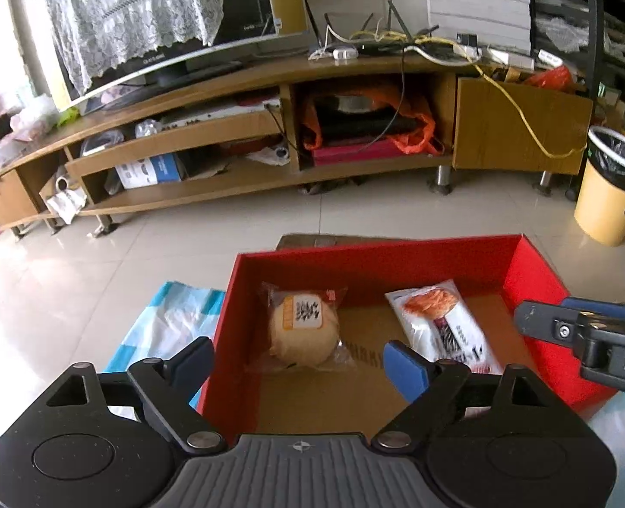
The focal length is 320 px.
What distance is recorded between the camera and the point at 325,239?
42.2cm

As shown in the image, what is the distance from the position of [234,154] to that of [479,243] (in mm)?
840

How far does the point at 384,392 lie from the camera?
234mm

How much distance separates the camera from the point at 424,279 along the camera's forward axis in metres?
0.286

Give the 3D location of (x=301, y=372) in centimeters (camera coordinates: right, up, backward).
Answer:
(-0.8, -9.8, -25.6)

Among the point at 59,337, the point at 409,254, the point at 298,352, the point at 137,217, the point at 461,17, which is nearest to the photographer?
the point at 298,352

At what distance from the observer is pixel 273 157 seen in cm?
88.8

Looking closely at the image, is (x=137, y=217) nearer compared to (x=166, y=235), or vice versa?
(x=166, y=235)

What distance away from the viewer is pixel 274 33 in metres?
0.734

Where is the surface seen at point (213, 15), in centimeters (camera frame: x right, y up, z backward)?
(-26.2, 65.7, -67.8)

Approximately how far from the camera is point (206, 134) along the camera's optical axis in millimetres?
703

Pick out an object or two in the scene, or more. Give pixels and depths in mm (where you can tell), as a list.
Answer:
- clear wrapper (304, 332)
- red box (535, 263): 247 mm
- long white noodle-snack pouch (442, 324): 251 mm

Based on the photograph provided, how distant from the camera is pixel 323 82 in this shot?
73.9 centimetres

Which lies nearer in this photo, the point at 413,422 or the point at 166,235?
the point at 413,422

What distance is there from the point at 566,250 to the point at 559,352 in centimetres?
67.5

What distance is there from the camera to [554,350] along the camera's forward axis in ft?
0.683

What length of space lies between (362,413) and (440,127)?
800 millimetres

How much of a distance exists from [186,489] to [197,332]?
0.905 feet
